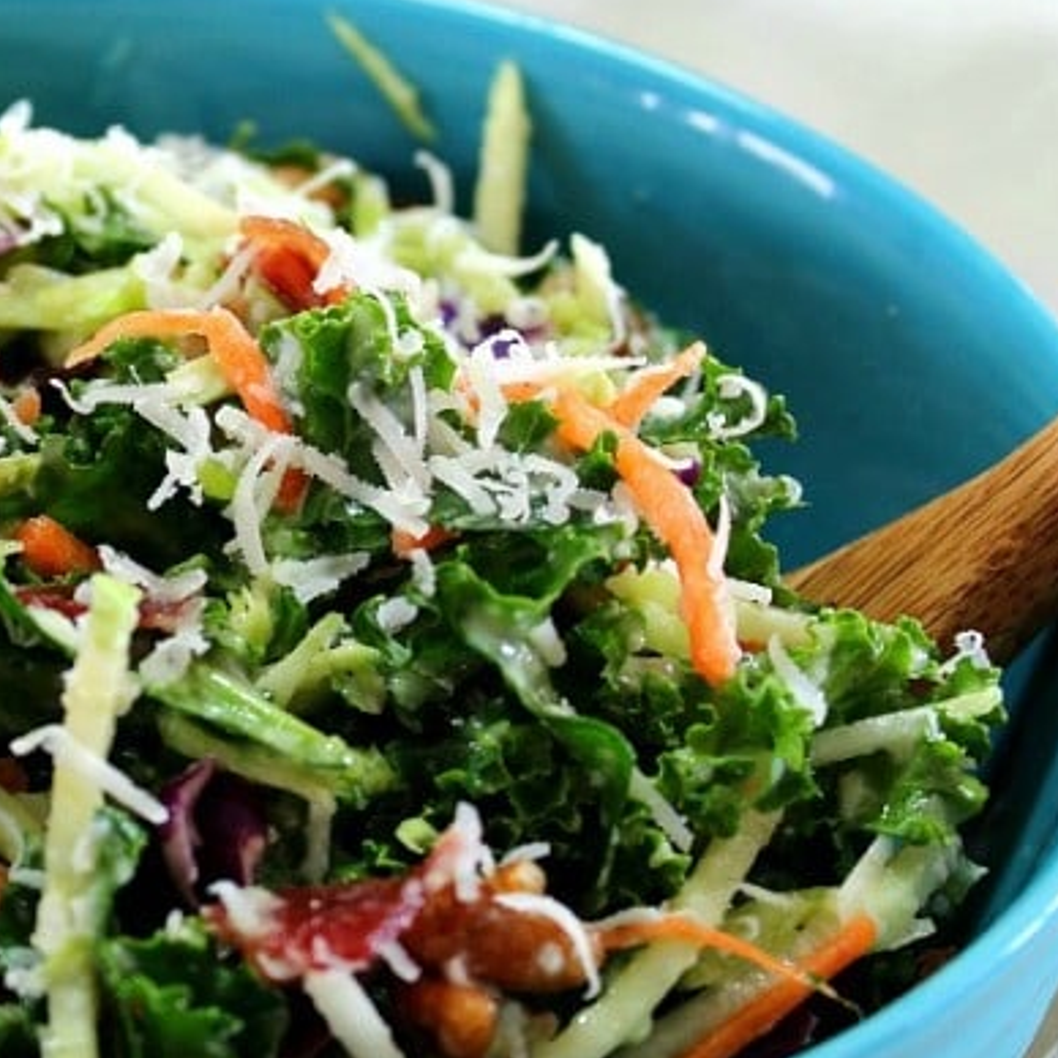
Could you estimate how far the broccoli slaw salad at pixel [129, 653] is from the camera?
41.6 cm

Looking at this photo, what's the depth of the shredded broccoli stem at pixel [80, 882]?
39.6 cm

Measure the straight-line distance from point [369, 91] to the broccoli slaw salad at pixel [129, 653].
12.9 cm

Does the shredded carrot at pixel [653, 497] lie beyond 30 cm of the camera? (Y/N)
Y

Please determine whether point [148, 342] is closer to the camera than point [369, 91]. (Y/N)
Y

